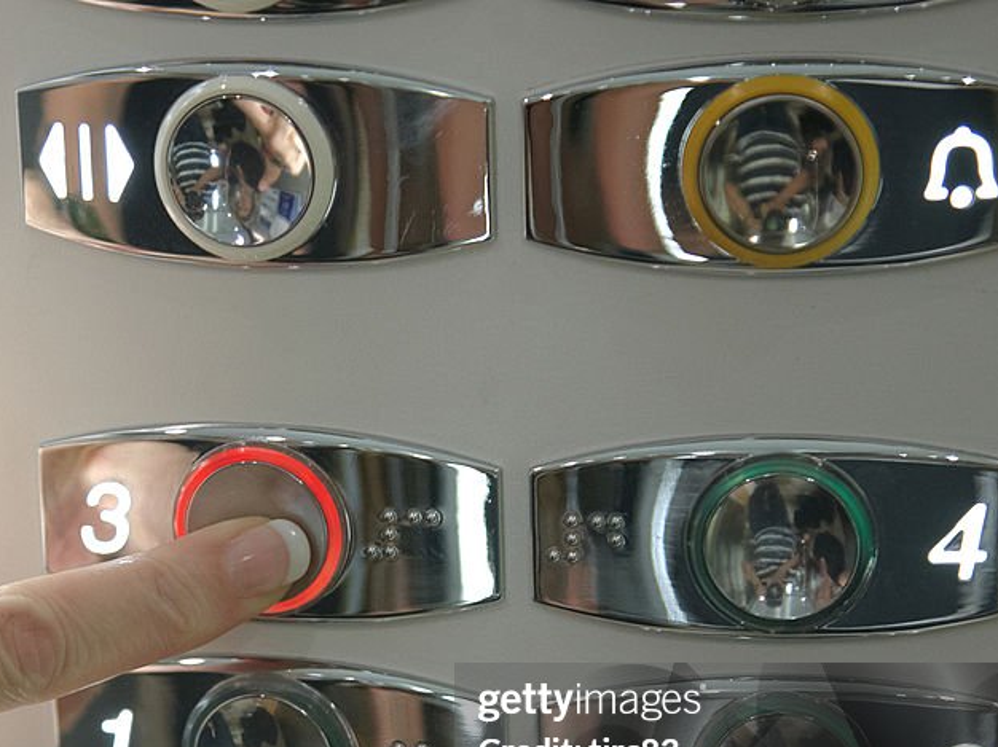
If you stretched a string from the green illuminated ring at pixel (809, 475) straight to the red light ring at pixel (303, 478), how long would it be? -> Approx. 0.082 m
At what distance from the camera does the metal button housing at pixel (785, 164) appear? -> Approx. 0.356 m
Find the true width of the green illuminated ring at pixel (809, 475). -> Approx. 0.030 m
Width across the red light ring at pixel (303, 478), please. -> Approx. 0.029 m
